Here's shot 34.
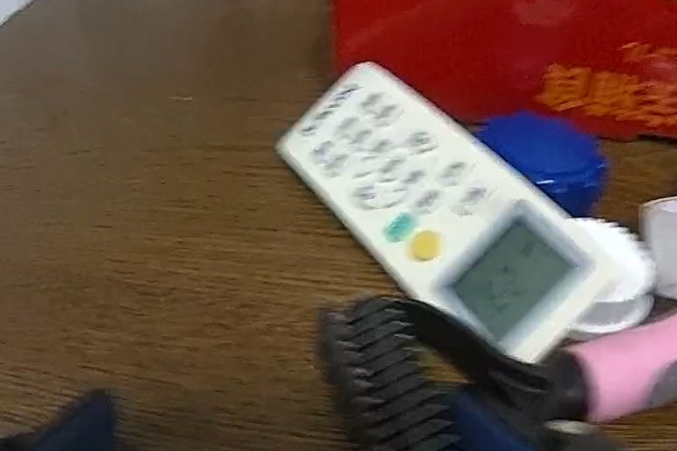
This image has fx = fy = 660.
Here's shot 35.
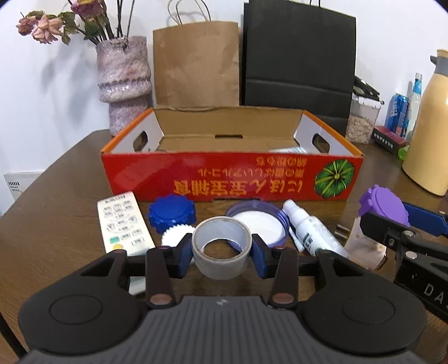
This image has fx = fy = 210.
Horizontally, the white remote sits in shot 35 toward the left.
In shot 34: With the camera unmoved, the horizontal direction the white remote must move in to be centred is left.
